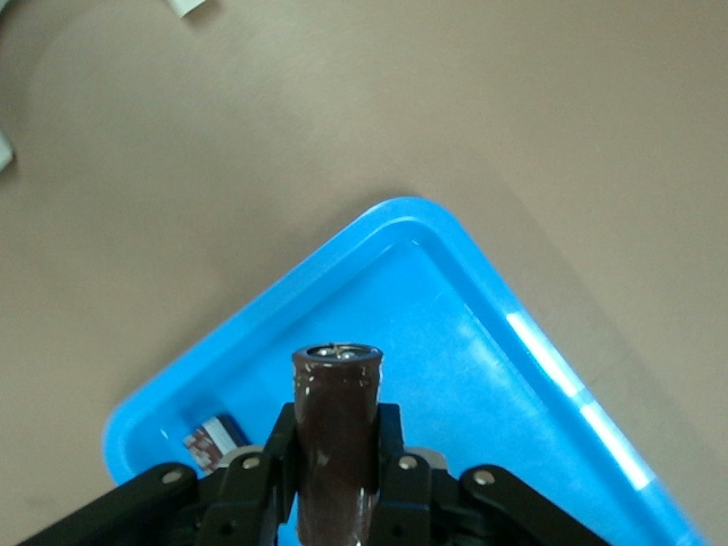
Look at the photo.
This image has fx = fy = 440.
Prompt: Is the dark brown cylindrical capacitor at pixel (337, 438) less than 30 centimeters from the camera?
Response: yes

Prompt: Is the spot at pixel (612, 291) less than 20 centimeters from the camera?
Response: no

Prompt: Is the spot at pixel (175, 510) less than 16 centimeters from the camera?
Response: yes

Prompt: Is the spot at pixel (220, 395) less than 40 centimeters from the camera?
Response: yes

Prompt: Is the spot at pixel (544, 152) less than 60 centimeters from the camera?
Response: yes

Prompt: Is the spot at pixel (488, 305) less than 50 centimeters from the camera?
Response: yes

